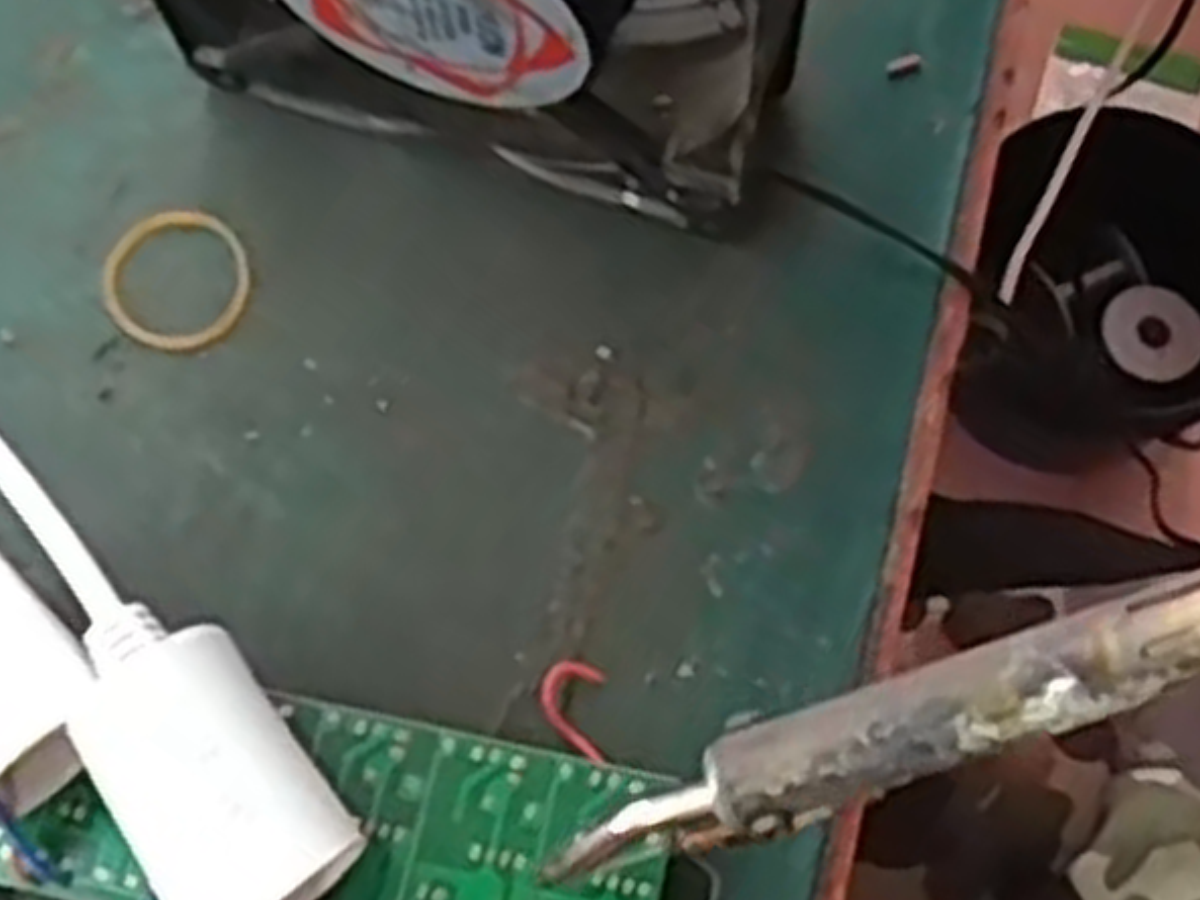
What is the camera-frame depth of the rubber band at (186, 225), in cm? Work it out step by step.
Edge pixels: (100, 283), (253, 283)
True size across the view ≈ 3.0 cm
Size in pixels = 253 − 100 = 153 px
Focal length ≈ 1590 px
Depth = focal length × true size ÷ size in pixels = 1590 × 3.0 ÷ 153 = 31.2 cm
